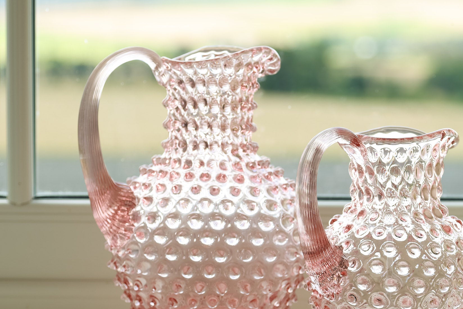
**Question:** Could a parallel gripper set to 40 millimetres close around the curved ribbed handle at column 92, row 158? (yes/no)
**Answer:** yes

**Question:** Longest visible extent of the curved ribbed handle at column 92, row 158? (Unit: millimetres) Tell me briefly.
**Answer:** 153 millimetres end to end.

